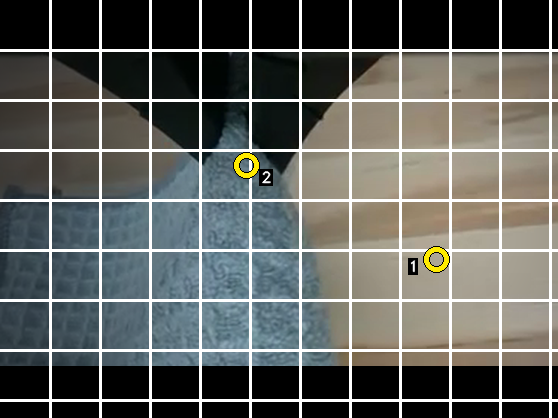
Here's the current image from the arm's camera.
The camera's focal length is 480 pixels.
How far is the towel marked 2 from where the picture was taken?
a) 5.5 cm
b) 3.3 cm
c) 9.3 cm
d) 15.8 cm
c
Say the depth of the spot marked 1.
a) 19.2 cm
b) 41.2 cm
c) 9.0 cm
a
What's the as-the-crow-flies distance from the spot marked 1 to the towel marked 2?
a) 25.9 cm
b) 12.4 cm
b
